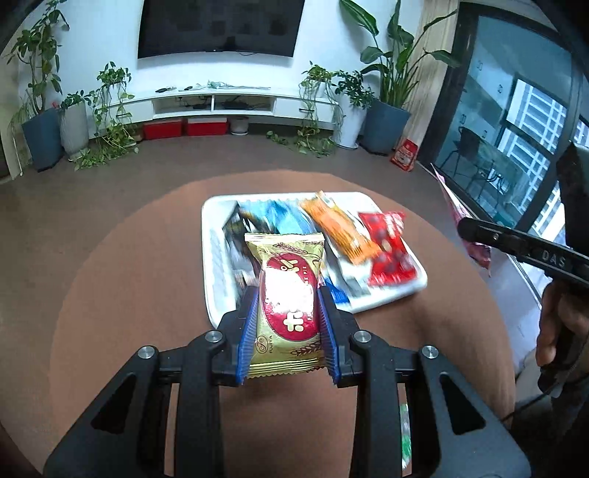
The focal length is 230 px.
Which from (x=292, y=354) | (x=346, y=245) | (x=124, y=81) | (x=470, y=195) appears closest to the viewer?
(x=292, y=354)

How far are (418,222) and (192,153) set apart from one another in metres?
1.545

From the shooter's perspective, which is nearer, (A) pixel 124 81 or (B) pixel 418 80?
(A) pixel 124 81

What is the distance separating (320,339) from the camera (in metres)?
0.100

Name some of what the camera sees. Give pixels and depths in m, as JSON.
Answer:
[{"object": "white tray", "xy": [217, 264], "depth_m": 0.243}, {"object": "round brown table", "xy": [128, 294], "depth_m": 0.219}]

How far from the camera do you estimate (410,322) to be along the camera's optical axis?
25.5 cm

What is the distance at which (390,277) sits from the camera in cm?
27.8

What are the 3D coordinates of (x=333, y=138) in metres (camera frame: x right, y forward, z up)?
(0.420, 1.959, 0.905)

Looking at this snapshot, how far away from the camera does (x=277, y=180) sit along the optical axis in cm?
45.4

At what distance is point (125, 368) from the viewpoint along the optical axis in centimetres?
5.2

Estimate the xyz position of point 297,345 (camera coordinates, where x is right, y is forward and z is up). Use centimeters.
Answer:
(0.4, 10.1, -5.2)

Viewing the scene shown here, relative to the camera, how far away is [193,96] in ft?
5.060

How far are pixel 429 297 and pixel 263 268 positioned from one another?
11.48 inches

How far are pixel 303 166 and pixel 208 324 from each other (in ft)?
4.935

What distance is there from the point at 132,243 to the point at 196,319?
15.7cm

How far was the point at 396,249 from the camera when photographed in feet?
0.934

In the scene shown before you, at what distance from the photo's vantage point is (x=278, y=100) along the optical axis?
1.572 metres

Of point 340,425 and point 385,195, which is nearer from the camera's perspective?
point 340,425
